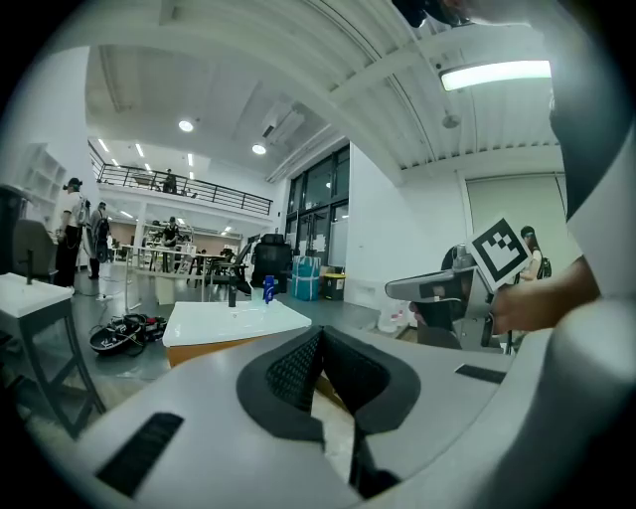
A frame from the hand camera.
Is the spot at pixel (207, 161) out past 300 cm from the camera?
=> yes
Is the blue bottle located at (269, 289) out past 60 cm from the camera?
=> yes
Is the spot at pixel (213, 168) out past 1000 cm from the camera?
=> no
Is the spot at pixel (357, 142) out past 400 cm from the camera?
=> no
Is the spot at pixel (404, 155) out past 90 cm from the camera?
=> yes
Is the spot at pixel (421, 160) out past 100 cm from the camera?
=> yes
